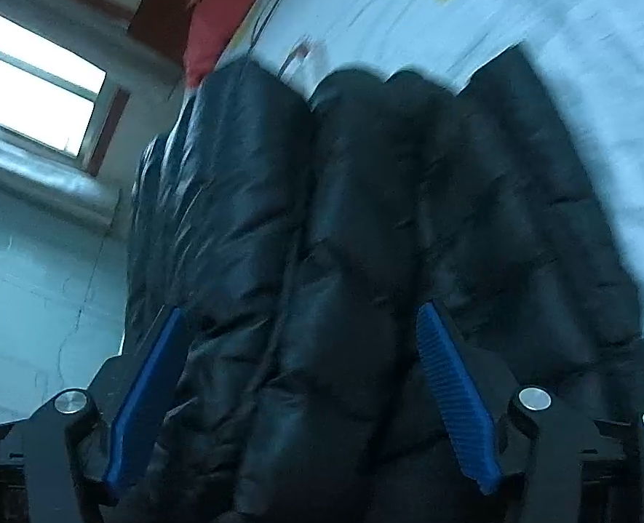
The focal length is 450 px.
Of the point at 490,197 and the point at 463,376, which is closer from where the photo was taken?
the point at 463,376

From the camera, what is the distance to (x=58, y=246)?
8.032ft

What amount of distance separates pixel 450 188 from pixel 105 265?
9.188 feet

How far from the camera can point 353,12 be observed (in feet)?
1.345

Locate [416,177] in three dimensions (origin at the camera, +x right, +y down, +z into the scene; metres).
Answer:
(0.042, -0.036, 0.192)

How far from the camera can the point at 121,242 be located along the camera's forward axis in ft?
9.014

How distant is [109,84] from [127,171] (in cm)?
53.1

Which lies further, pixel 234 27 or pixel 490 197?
pixel 234 27

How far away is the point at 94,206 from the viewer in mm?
2380

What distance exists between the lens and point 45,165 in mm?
2246

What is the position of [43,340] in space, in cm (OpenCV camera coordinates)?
(-150.3, 47.8, 209.5)

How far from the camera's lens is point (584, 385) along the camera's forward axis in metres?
0.113

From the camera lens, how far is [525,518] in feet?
0.165

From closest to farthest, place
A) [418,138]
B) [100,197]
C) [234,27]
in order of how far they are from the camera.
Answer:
[418,138] → [234,27] → [100,197]

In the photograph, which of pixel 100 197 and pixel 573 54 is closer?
pixel 573 54

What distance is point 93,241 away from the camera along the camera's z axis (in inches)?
103.28

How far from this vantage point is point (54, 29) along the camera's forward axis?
1505 millimetres

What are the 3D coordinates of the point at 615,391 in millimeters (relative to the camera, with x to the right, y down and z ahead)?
(85, 41, 107)

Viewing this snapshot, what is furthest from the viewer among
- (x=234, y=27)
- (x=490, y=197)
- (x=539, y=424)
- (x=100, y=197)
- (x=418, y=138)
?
(x=100, y=197)

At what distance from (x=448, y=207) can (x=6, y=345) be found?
2503mm

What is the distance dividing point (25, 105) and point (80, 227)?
2.850 ft

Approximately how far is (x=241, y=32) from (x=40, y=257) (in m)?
2.043

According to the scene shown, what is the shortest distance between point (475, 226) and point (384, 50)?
22.3 centimetres
